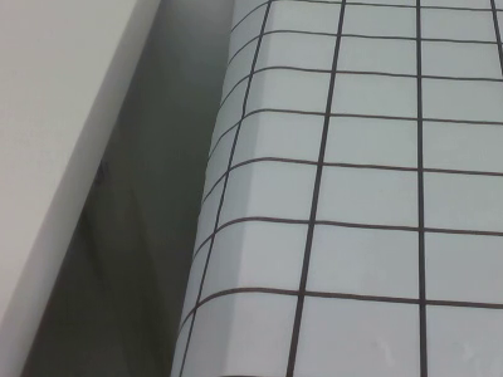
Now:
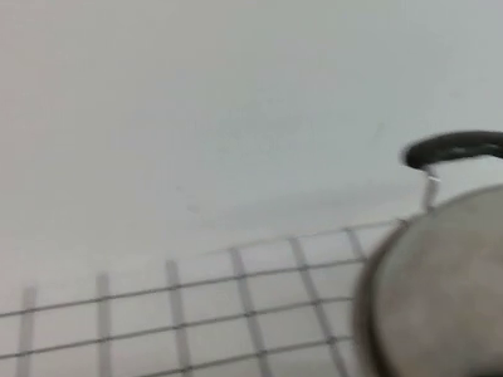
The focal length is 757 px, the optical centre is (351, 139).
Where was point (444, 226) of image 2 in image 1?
out of view
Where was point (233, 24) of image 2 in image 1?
out of view
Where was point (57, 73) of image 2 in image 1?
out of view
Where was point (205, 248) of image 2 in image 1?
out of view
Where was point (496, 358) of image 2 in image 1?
out of view
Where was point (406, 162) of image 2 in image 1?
out of view
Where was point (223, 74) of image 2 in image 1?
out of view
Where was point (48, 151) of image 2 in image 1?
out of view
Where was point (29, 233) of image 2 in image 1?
out of view
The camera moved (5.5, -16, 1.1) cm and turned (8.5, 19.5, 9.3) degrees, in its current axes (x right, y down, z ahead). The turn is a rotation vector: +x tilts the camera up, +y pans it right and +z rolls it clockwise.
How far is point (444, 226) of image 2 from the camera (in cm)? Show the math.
In image 1: out of view, so can't triangulate
Estimated depth ≈ 40.1 cm
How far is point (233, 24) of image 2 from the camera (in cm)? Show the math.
In image 1: out of view, so can't triangulate
Estimated depth ≈ 49.0 cm
